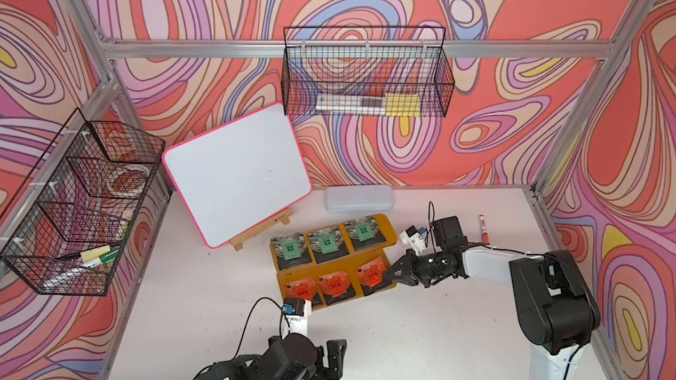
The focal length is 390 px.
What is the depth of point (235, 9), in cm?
86.5
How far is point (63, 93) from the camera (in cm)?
80.7
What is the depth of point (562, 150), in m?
1.130
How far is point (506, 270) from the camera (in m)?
0.645
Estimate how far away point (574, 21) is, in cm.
89.2
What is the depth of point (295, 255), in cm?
88.7
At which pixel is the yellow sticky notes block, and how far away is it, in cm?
(394, 102), 93.0 cm
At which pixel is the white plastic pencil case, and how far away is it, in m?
(347, 198), 1.207 m
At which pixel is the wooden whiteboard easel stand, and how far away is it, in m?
(237, 243), 1.042 m
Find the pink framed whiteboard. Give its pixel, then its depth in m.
(220, 173), 0.914 m
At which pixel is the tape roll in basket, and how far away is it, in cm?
(132, 180), 88.6 cm
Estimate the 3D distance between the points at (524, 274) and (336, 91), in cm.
67.2
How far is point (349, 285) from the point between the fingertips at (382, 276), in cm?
8.8
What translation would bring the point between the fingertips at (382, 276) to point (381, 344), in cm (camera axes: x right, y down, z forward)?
-1.1, 15.0, -6.8
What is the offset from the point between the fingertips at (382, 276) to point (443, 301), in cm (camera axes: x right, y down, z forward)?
15.3, 6.4, 0.8
